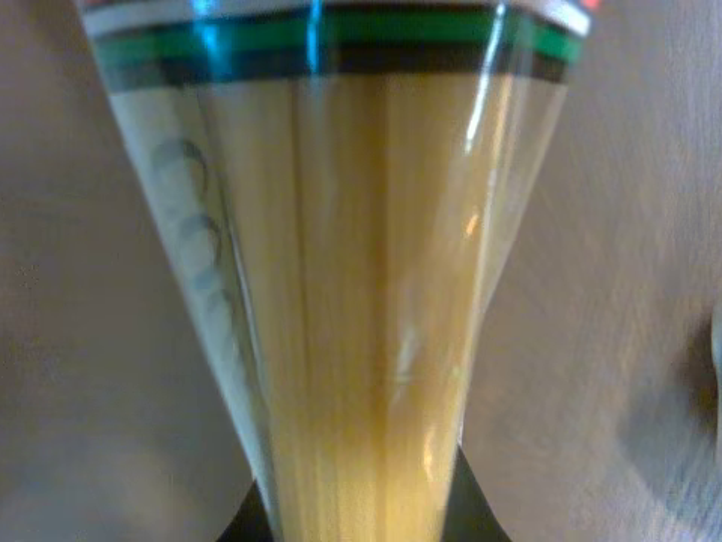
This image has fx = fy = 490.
depth at point (x=691, y=494) ... 16.4 cm
point (x=677, y=238) depth estimate ... 13.7 cm
more distant: point (x=33, y=509) or point (x=567, y=116) ... point (x=33, y=509)
measured depth of point (x=497, y=282) ... 15.6 cm
far object point (x=9, y=410) vs point (x=551, y=295) ... point (x=9, y=410)
